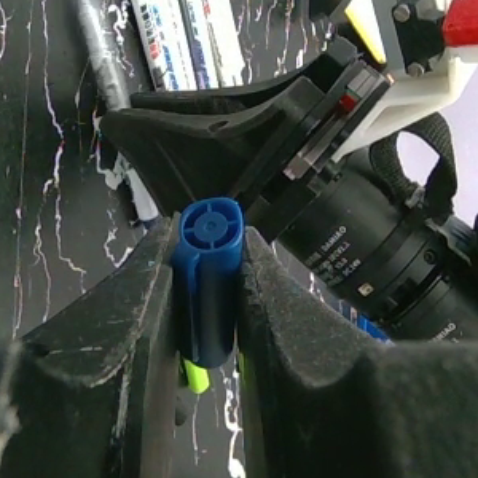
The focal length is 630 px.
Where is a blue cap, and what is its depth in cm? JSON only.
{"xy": [206, 257], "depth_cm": 11.4}
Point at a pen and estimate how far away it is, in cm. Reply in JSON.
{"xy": [101, 40], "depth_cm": 30.5}
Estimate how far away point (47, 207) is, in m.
0.283
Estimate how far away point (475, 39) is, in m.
0.191
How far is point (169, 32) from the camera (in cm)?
34.6
